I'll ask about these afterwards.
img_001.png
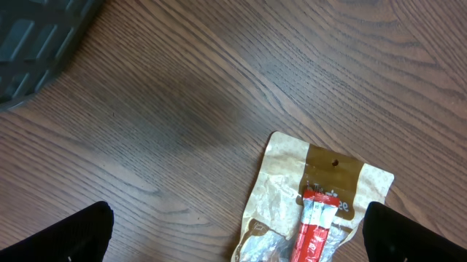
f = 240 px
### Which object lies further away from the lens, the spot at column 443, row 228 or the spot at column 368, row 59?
The spot at column 443, row 228, I'd say.

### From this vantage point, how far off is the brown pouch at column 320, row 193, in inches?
I'd estimate 9.3 in.

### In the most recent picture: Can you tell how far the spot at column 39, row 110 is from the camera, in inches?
Roughly 8.8 in from the viewpoint.

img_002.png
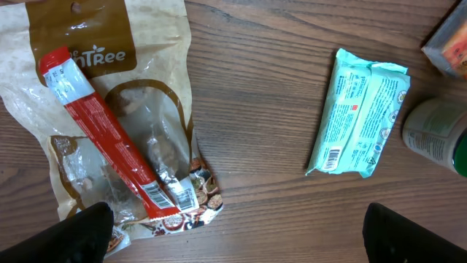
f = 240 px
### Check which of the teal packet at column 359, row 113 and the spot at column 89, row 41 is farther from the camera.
The teal packet at column 359, row 113 is further away.

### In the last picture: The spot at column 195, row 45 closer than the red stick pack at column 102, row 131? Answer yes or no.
no

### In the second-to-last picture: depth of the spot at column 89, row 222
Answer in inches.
Roughly 3.1 in from the viewpoint.

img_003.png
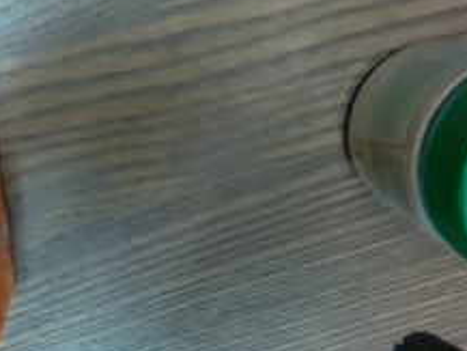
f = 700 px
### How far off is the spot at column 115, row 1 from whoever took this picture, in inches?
About 9.9 in.

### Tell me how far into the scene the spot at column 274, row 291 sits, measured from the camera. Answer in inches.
It's 11.6 in away.

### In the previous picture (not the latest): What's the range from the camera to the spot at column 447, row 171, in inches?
Somewhere near 12.4 in.

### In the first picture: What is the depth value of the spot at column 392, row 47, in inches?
It's about 9.1 in away.

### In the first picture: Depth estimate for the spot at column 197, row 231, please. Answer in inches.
Somewhere near 10.7 in.

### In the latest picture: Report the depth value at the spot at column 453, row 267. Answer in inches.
I'd say 12.1 in.

